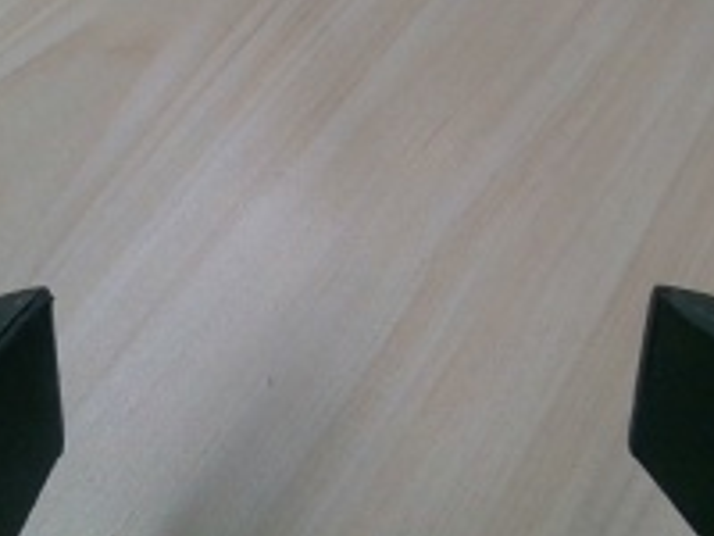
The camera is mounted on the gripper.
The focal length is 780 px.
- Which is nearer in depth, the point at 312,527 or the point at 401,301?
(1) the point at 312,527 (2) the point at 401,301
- 1
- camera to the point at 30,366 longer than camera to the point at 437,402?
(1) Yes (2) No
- 2
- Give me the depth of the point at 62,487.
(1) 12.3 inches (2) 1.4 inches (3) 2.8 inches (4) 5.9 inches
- 4
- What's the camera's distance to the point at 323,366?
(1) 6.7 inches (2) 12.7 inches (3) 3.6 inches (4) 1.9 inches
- 1
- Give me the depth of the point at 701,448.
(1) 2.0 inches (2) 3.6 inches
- 2
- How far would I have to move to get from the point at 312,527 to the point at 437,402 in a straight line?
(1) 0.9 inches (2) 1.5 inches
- 2
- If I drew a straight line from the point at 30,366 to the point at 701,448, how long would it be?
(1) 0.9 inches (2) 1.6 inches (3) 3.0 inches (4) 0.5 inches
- 3
